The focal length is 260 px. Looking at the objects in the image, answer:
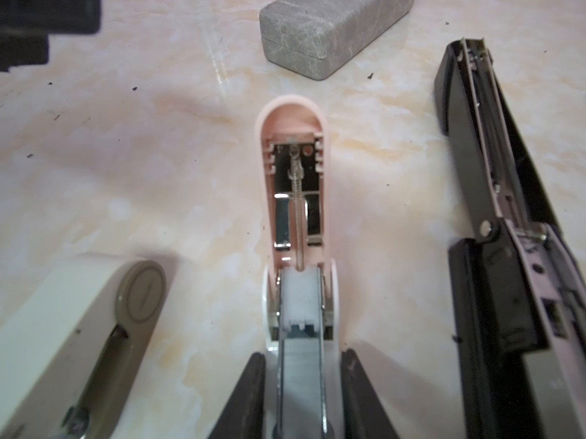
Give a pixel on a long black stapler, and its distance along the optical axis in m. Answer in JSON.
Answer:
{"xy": [513, 228], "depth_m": 0.093}

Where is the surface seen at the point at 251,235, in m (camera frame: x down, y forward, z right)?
(0.008, 0.133, -0.021)

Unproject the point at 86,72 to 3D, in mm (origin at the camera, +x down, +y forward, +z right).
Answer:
(-123, 236, -183)

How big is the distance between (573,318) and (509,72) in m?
0.196

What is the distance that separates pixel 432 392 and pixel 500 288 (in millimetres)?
42

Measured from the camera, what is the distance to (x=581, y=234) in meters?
0.119

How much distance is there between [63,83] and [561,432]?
0.352 metres

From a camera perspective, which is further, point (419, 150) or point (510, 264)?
point (419, 150)

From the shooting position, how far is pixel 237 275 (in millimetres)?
122

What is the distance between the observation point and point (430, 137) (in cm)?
16.1

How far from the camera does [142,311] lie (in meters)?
0.105

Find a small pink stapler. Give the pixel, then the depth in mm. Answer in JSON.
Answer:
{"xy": [295, 181], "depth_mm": 82}

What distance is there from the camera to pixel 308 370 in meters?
0.080

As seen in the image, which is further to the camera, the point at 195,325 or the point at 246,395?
the point at 195,325

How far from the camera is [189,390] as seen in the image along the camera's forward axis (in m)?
0.099

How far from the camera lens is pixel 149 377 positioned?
10.3 cm

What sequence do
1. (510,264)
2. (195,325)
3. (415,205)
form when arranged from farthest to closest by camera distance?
1. (415,205)
2. (195,325)
3. (510,264)

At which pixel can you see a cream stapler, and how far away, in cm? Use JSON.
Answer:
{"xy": [54, 348], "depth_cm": 7.6}

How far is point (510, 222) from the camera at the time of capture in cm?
9.4

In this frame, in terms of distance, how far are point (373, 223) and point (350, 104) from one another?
9.7cm
